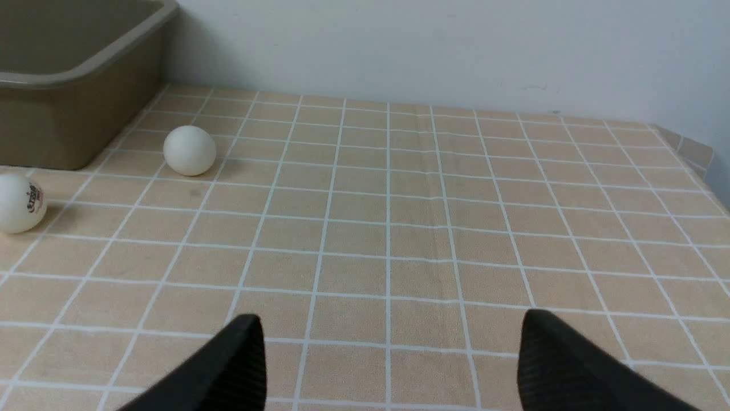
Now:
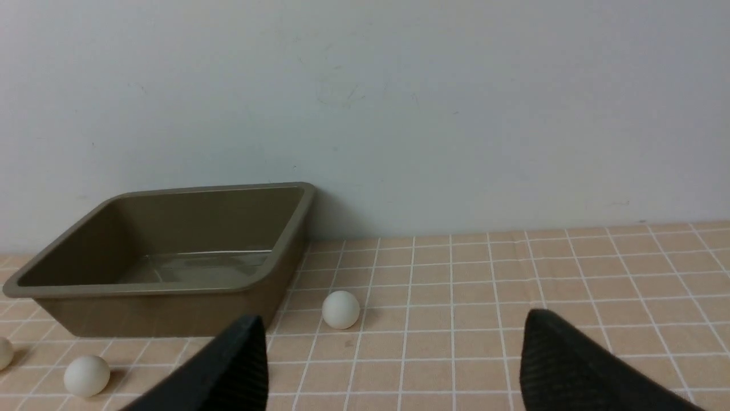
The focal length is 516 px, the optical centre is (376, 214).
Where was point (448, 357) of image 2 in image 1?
[321, 217]
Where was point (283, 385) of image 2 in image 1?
[93, 228]
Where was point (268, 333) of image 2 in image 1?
[87, 171]
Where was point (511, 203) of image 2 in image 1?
[420, 69]
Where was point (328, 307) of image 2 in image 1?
[173, 145]
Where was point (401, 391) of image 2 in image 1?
[254, 248]
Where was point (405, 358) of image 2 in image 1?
[266, 214]
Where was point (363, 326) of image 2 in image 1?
[218, 177]
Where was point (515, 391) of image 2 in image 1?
[395, 258]
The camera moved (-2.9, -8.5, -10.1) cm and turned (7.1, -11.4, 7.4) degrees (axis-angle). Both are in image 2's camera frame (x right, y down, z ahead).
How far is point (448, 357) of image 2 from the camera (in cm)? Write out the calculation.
In image 1: (321, 217)
Lens distortion: small
Without the rotation = (321, 217) rotated by (-7.1, 11.4, -7.4) degrees = (429, 282)
Disparity in y = 282 - 357 = -75 px
Pixels from centre = 282 - 214 = 68 px
Depth = (focal length · move down - pixels from centre · move ahead) / disparity = (516 · (-8.5) - 68 · (-10.1)) / (-75) = (-4386 - (-686.8)) / (-75) = -3699.2 / (-75) = 49.3 cm
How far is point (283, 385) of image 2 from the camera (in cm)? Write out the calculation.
In image 1: (93, 228)
Lens distortion: small
Without the rotation = (93, 228) rotated by (-7.1, 11.4, -7.4) degrees = (219, 317)
Disparity in y = 317 - 385 = -68 px
Pixels from centre = 317 - 214 = 103 px
Depth = (focal length · move down - pixels from centre · move ahead) / disparity = (516 · (-8.5) - 103 · (-10.1)) / (-68) = (-4386 - (-1040.3)) / (-68) = -3345.7 / (-68) = 49.2 cm
